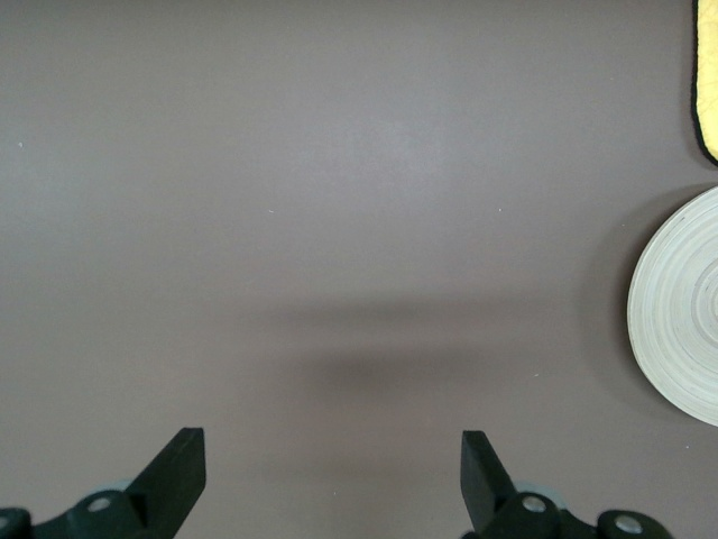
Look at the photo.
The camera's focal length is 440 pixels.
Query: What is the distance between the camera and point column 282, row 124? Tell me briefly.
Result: 52.4 cm from the camera.
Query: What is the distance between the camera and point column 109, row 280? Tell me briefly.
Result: 56.6 cm from the camera.
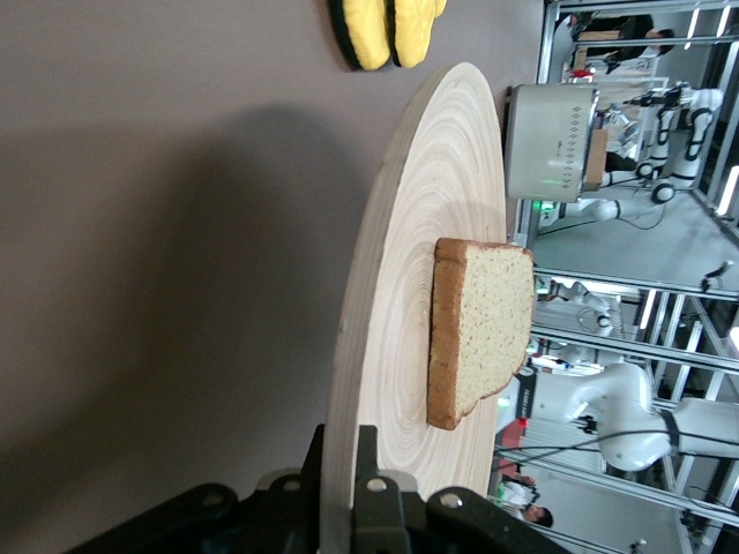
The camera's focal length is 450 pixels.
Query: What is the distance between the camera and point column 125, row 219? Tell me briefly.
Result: 16.6 cm from the camera.
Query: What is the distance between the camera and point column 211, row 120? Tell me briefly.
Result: 19.8 cm from the camera.
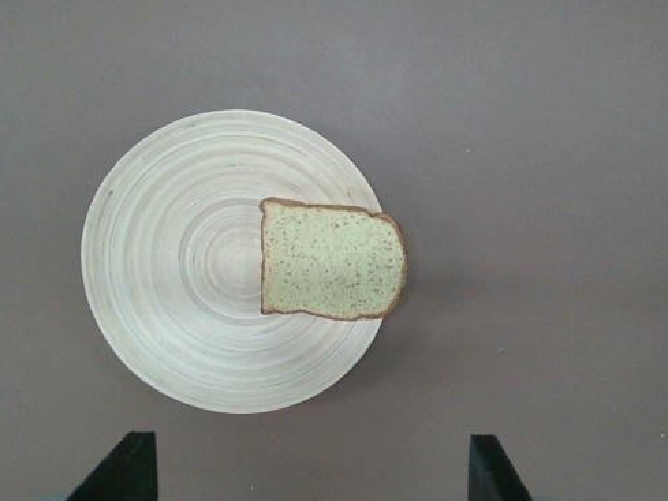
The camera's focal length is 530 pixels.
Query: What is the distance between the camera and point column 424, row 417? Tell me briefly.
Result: 57.2 cm from the camera.
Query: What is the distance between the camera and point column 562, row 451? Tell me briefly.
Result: 57.4 cm from the camera.
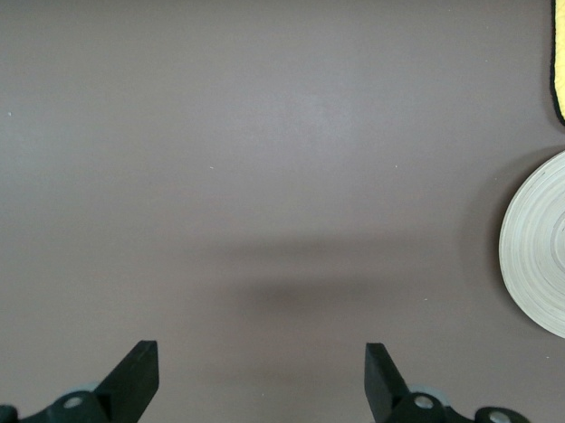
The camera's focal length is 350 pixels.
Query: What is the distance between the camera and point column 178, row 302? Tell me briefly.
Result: 57.0 cm from the camera.
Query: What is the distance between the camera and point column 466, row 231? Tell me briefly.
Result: 52.3 cm from the camera.
